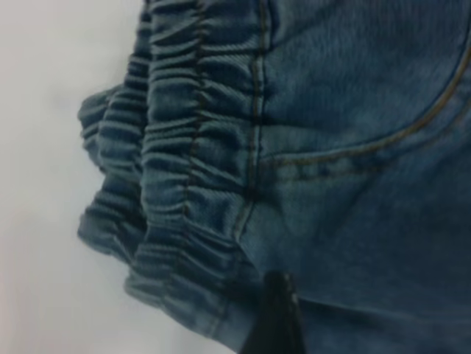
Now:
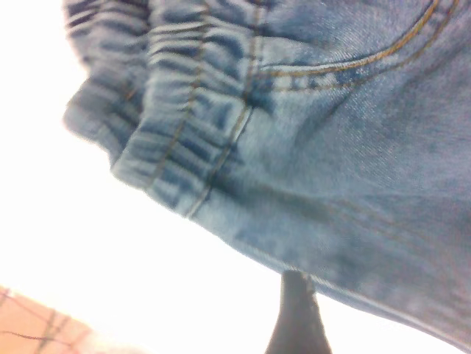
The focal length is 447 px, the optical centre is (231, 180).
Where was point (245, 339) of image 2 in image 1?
out of view
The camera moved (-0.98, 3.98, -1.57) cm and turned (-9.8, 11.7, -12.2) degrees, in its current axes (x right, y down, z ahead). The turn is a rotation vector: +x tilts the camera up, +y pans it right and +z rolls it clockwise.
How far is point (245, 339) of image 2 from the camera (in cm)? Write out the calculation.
Match in image 1: out of view, so can't triangulate
Depth by eye ≈ 29.4 cm
